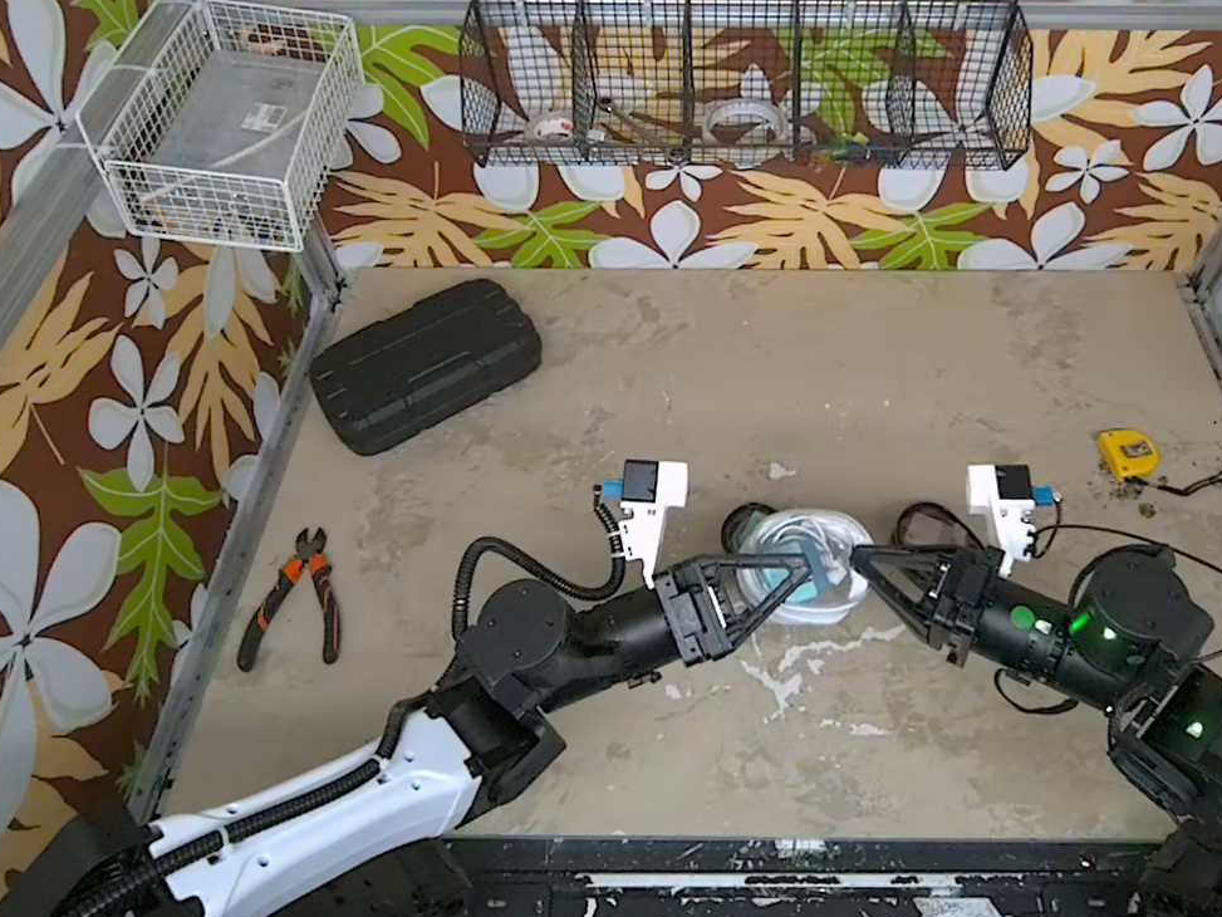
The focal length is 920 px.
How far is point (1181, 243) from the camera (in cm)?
123.6
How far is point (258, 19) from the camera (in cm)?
93.0
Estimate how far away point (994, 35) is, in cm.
96.1
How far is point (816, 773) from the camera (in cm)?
84.4
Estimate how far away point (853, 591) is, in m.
0.680
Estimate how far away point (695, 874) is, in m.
0.796
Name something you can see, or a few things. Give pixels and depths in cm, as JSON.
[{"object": "black wire basket", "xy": [883, 67], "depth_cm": 99.2}, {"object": "yellow tape measure", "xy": [1130, 454], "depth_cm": 103.9}, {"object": "white wire basket", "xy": [216, 122], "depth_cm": 86.9}, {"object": "orange black pliers", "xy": [309, 544], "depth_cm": 97.6}, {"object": "black base rail", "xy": [1094, 912], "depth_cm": 76.6}, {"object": "black hard plastic case", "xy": [372, 386], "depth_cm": 104.3}]
